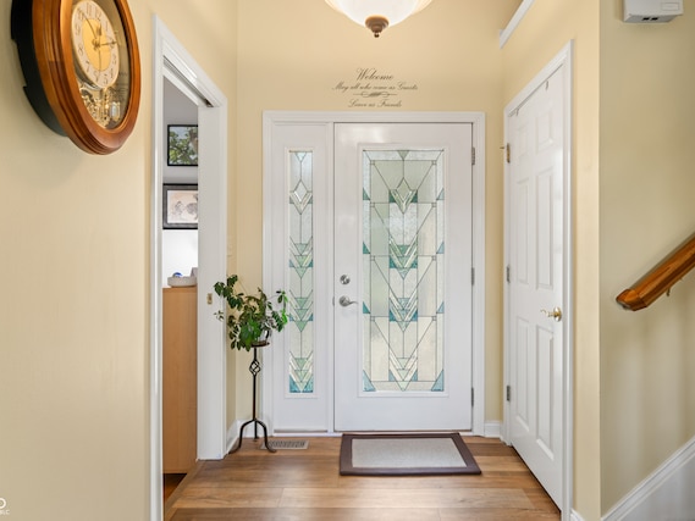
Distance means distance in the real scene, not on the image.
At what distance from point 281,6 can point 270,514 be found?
9.71ft

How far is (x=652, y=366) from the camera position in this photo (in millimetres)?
1789

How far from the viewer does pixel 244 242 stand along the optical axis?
3.14 meters

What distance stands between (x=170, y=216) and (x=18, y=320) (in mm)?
3339

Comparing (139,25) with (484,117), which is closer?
(139,25)

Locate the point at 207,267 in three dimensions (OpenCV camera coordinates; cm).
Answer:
(-81, 4, 277)

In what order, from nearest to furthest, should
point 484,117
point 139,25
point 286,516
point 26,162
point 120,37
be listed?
1. point 26,162
2. point 120,37
3. point 139,25
4. point 286,516
5. point 484,117

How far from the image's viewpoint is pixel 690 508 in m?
1.79

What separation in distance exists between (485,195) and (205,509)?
2387 millimetres

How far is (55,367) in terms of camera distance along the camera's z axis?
1.23 metres

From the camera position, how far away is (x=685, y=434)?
1.78 m

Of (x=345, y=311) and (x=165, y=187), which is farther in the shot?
(x=165, y=187)

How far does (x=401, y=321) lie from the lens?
3154mm

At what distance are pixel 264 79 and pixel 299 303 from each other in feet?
4.85

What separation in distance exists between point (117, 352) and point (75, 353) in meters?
0.25

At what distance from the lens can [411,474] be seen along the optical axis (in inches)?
100

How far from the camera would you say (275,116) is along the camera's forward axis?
10.2ft

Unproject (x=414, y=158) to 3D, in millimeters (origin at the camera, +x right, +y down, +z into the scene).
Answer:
(444, -676, 3130)

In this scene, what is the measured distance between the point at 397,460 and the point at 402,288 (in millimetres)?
1055

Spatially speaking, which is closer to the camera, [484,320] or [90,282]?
[90,282]

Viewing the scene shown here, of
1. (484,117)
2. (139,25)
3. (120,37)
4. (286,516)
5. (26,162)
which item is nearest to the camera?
(26,162)

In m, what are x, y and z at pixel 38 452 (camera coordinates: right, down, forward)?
(-0.75, 0.46, 1.18)

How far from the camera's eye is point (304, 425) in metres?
3.15
